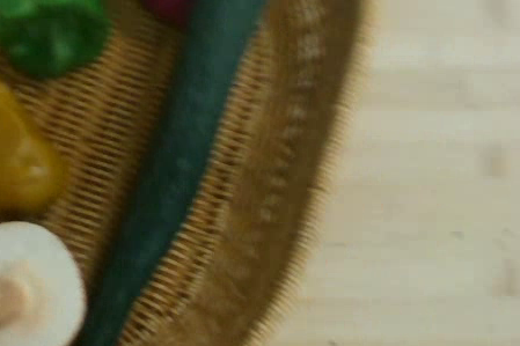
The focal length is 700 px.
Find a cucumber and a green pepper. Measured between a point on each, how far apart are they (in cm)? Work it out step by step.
Cucumber: pixel (227, 7), depth ~ 35.3 cm
Green pepper: pixel (50, 27), depth ~ 38.2 cm
Gap in the image plane ~ 9.4 cm
Depth gap = 38.2 - 35.3 = 2.9 cm
Straight-line distance = sqrt(gap in the image plane**2 + depth gap**2) = sqrt(9.4**2 + 2.9**2) = 9.8 cm
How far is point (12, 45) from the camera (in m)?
0.390
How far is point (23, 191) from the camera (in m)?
0.372
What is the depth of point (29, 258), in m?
0.357
